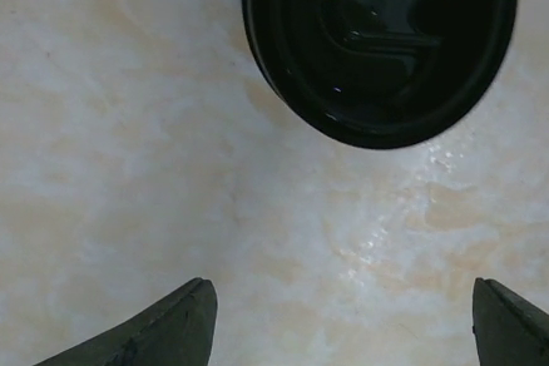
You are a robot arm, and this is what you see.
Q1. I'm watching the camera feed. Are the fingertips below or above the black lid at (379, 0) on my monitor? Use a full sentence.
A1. The fingertips appear below the black lid at (379, 0) in the frame.

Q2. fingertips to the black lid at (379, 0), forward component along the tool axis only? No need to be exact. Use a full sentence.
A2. In the pointing direction, the distance still to close between the jaws and the black lid at (379, 0) is 4 in.

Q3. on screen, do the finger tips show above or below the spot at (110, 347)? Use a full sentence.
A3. The finger tips appear above the spot at (110, 347) in the frame.

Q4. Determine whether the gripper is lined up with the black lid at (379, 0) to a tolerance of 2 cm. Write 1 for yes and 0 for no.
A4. 0

